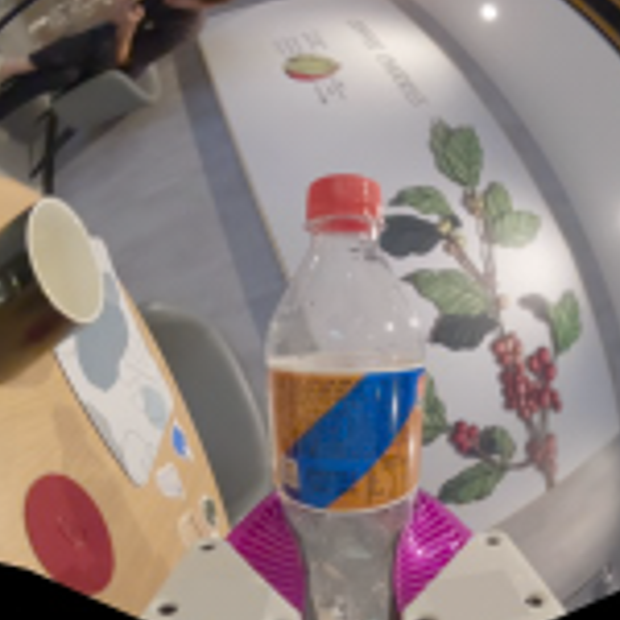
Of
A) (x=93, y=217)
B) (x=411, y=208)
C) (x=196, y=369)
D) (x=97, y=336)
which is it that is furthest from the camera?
(x=93, y=217)

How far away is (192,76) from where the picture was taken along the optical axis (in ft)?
4.943

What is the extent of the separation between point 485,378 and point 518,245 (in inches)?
22.32

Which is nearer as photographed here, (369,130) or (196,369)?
(196,369)

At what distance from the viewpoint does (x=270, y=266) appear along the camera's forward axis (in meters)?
1.340

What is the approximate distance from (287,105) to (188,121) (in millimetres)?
469

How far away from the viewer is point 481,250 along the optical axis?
1.287 m

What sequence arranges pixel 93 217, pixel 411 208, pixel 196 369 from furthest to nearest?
pixel 93 217, pixel 411 208, pixel 196 369

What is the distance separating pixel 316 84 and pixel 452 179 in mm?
756

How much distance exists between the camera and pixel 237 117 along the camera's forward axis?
4.622 ft

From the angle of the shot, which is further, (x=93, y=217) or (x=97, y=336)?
(x=93, y=217)

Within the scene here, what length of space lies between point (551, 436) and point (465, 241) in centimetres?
88.2

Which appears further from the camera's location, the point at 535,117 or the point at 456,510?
the point at 535,117

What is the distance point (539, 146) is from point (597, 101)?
470 mm

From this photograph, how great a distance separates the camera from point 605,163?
3.432 feet

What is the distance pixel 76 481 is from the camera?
0.220m

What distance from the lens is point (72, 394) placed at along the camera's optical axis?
0.894 ft

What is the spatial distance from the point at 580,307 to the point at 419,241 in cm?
79.8

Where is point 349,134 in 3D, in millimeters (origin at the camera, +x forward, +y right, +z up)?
(1374, 145, 735)

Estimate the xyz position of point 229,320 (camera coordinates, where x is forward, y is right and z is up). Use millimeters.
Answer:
(1315, -298, -34)

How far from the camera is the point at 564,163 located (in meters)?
1.296

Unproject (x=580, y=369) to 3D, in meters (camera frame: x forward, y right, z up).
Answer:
(1.214, 1.151, -0.231)

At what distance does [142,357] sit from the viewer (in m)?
0.470
